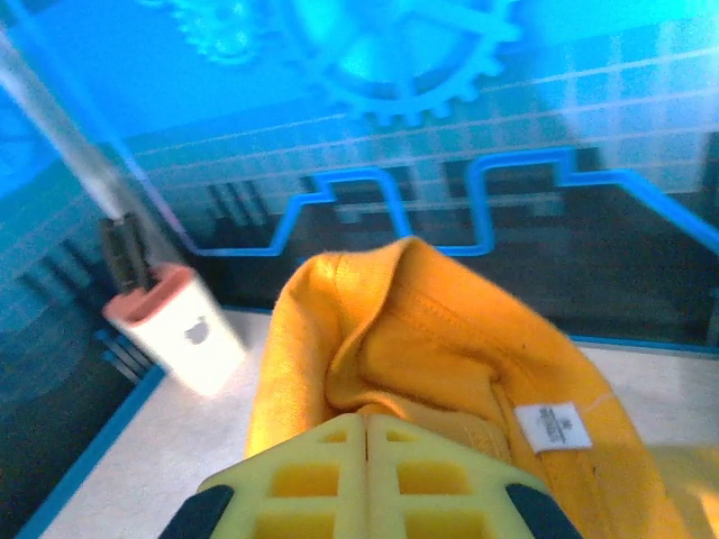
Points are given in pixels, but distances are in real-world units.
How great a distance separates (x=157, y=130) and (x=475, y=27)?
1.679 feet

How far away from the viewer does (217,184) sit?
728mm

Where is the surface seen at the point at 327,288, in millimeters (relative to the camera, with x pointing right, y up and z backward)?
(-11, -4, -142)

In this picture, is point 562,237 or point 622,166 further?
point 562,237

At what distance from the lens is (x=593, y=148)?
457 millimetres

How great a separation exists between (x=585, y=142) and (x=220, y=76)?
1.492 ft

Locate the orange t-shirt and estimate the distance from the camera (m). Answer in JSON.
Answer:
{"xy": [438, 325], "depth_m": 0.155}

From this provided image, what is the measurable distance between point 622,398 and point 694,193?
0.845 ft

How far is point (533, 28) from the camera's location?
40.6 cm

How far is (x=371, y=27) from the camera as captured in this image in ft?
1.52

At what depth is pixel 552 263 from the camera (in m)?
0.58

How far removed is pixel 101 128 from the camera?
74.0 centimetres

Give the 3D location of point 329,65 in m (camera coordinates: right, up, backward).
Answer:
(-0.037, 0.243, -0.510)

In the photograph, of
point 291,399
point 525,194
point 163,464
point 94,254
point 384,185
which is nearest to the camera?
point 291,399

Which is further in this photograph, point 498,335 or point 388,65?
point 388,65

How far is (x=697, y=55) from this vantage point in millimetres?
372

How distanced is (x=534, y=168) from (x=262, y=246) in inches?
19.04

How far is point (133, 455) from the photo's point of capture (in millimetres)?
743
